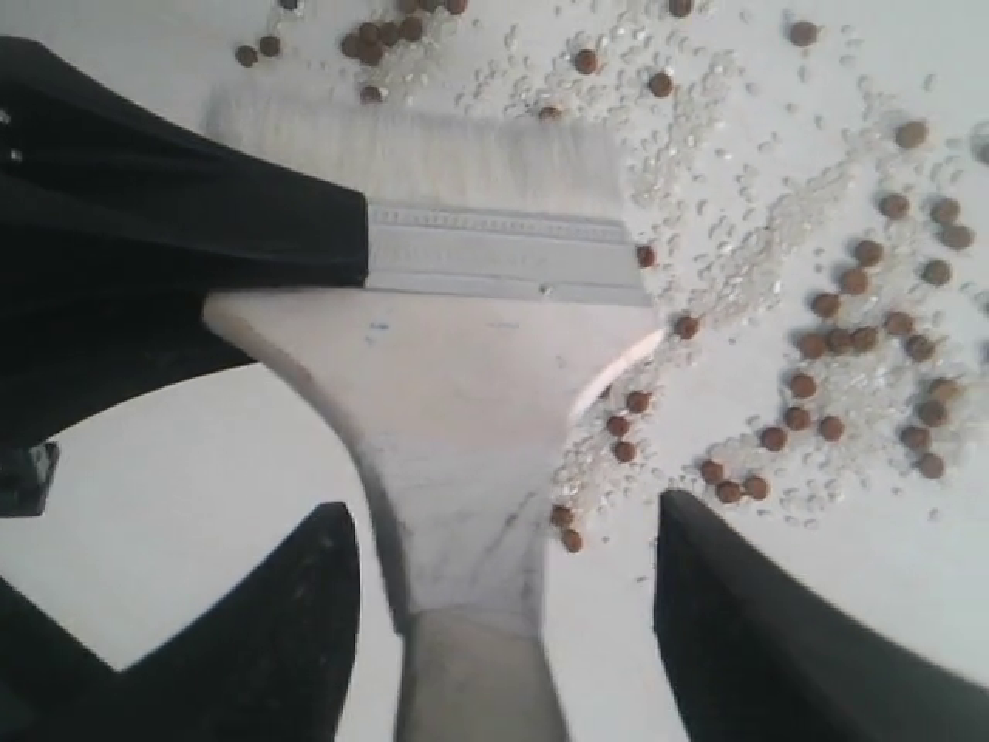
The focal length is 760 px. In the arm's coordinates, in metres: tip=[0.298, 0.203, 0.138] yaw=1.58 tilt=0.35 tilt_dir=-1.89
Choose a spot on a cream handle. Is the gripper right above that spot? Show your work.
Cream handle: pixel (464, 402)
Spot straight below the gripper: (501, 555)
Gap right in the image ≈ -0.010 m
Gap up in the image ≈ 0.021 m
Image right, in the arm's axes = (cos(yaw), sin(yaw)) = (cos(1.58), sin(1.58)) = (-0.009, 1.000)
Image up, in the arm's axes = (-sin(yaw), cos(yaw)) = (-1.000, -0.009)
Move = gap right · image right + gap up · image up = -0.010 · (-0.009, 1.000) + 0.021 · (-1.000, -0.009) = (-0.021, -0.010) m
New position = tip + move = (0.298, 0.203) + (-0.021, -0.010) = (0.277, 0.193) m
Length of the move = √((-0.021)² + (-0.010)²) = 0.023 m
Lined up (within 0.02 m)? 0.023 ≥ 0.02, so no
